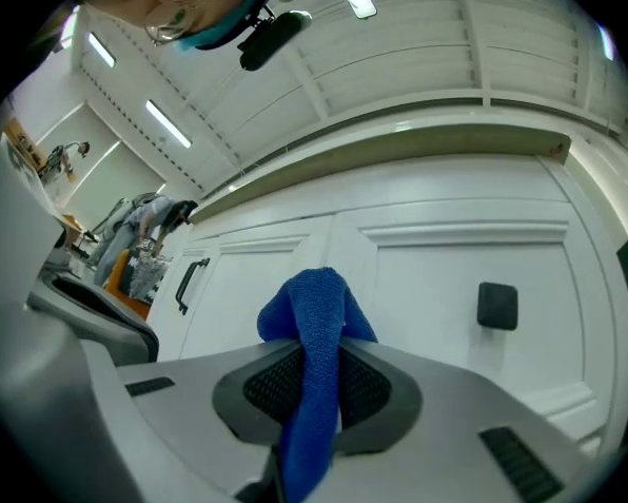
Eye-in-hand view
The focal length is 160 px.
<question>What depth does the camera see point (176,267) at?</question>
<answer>Looks like 44.2 cm.</answer>
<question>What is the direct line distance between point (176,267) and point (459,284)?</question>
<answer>approx 67.4 cm</answer>
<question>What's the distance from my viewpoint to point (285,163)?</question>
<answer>Close to 27.1 cm.</answer>
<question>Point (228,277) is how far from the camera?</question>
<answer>Looks like 24.6 cm.</answer>
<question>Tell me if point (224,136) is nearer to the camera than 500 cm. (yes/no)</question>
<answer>yes</answer>
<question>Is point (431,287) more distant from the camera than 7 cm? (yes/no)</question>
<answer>yes</answer>
